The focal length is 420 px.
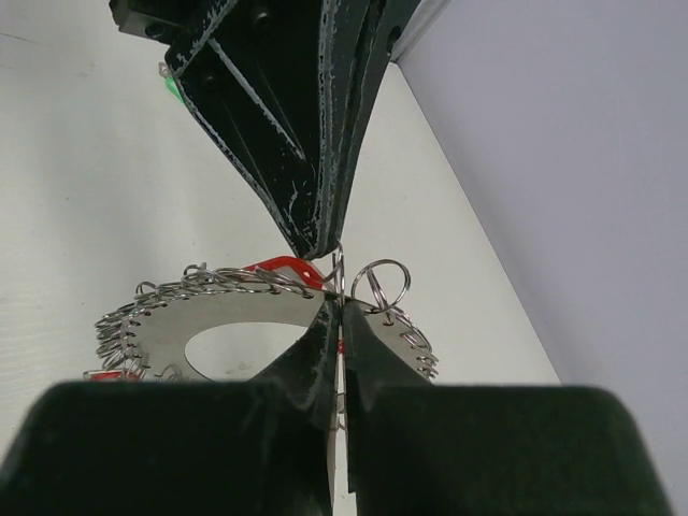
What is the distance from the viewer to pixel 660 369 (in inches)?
22.08

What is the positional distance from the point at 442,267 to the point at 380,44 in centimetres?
48.7

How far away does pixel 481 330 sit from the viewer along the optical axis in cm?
57.9

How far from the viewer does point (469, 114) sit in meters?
0.768

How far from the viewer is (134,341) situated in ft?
0.530

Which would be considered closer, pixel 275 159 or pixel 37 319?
pixel 275 159

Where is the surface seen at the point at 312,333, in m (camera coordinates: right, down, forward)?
(-0.009, 0.019, 0.110)

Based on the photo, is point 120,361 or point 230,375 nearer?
point 120,361

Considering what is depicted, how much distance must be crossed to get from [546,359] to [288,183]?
0.622 metres

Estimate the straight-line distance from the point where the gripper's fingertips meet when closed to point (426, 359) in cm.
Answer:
4.8

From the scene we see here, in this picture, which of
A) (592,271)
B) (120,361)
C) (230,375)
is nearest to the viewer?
(120,361)

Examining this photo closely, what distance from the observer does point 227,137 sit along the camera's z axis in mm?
149

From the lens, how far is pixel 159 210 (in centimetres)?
38.3

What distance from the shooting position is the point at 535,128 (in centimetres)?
67.8

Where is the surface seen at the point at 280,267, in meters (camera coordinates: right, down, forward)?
(-0.023, 0.002, 0.150)

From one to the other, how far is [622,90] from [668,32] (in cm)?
7.8

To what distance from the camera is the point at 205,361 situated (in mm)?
339

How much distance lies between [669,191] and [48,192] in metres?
0.703

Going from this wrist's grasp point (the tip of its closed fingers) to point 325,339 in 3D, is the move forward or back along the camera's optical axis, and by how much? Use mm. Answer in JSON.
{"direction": "back", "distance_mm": 43}

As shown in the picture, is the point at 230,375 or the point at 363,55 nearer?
the point at 363,55

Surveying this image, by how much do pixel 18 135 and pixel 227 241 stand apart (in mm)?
188

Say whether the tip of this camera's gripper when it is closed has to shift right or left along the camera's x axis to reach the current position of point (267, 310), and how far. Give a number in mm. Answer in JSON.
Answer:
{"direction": "left", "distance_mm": 26}

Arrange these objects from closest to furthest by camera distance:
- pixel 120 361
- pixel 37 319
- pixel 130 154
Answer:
pixel 120 361 → pixel 37 319 → pixel 130 154

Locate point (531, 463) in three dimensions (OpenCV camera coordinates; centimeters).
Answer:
(1.4, 1.5, 3.0)

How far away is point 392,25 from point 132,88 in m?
0.394

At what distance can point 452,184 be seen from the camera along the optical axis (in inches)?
29.28

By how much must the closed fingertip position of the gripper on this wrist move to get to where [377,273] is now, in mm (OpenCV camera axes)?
(41, -2, 364)
